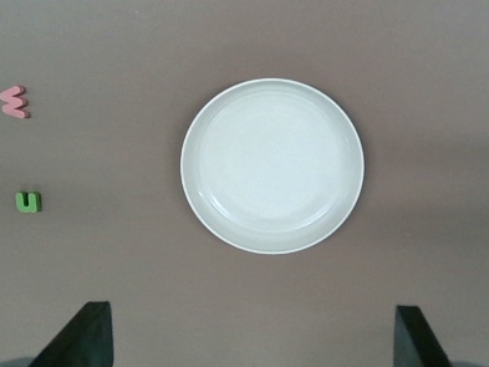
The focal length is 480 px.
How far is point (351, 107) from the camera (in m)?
0.529
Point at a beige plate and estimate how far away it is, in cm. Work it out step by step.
Position in the image: (273, 164)
Edges: (181, 166), (365, 166)
Apparent size = 365 − 181 = 184 px
Real size ≈ 19.9 cm
Depth = focal length × real size / apparent size = 480 × 19.9 / 184 = 51.9 cm
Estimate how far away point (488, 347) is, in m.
0.598
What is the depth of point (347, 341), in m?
0.599
